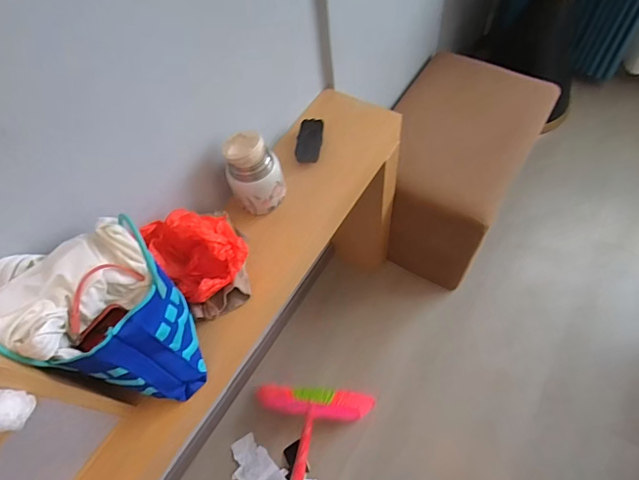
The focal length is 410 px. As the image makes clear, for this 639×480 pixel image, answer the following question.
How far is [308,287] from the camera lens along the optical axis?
1.401 m

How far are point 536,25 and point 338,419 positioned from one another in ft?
5.305

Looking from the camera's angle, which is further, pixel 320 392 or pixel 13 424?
pixel 320 392

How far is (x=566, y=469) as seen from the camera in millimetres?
1176

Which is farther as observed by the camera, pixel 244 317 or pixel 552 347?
pixel 552 347

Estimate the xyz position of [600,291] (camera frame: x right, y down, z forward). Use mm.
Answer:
(981, 179, 1416)

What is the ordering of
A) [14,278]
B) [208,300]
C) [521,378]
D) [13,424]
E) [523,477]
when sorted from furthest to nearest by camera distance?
1. [521,378]
2. [523,477]
3. [208,300]
4. [14,278]
5. [13,424]

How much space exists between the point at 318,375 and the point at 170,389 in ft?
2.776

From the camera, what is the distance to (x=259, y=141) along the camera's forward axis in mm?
676

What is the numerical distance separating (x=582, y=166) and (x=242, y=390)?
1519 mm

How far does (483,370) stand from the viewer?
1.358m

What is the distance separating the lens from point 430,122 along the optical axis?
1295 millimetres

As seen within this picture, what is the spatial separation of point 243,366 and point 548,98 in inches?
49.23

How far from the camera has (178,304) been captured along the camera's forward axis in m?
0.586

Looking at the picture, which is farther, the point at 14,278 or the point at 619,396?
the point at 619,396

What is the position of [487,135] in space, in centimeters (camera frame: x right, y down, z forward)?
(52.0, -32.4, 125.5)

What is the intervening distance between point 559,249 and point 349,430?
99.1 centimetres

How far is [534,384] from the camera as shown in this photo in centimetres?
132.1

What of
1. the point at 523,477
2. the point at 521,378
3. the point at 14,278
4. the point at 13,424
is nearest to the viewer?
the point at 13,424

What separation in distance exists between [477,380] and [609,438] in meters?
0.378

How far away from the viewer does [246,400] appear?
128.3 cm

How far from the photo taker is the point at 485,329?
1396mm

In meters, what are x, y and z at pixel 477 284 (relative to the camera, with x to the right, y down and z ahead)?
(0.552, 0.156, 1.413)
